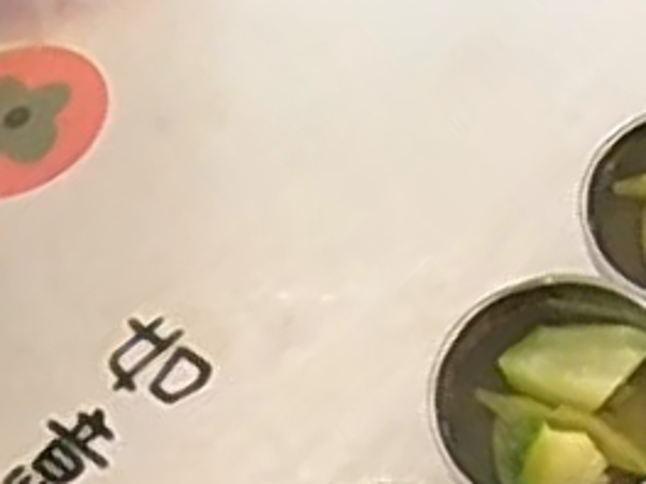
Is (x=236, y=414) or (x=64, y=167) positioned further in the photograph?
(x=64, y=167)

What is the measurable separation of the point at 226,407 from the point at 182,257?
0.08 metres

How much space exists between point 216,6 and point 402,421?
0.27 m

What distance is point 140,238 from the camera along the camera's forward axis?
720 millimetres

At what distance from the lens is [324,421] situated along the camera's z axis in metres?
0.65

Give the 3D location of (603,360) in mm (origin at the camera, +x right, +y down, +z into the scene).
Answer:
(117, 50, 599)

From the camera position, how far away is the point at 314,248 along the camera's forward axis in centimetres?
69.7

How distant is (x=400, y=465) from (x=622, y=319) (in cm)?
11.3

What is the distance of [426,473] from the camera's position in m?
0.61

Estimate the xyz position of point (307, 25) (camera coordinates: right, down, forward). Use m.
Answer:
(-0.008, -0.114, 0.768)

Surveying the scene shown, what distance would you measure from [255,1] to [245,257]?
157mm

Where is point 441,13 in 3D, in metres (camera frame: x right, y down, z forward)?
(0.063, -0.123, 0.770)

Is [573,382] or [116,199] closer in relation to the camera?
[573,382]

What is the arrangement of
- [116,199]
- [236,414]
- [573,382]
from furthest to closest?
[116,199], [236,414], [573,382]

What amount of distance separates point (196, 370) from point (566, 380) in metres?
0.17

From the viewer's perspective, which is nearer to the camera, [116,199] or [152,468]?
[152,468]

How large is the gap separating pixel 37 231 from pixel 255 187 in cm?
10.6

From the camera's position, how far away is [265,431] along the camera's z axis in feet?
2.14

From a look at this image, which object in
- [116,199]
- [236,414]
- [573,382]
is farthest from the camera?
[116,199]

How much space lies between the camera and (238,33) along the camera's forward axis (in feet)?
2.52

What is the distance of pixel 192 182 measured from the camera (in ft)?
2.39

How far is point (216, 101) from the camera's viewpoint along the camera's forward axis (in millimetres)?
749

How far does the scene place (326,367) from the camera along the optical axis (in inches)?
26.06
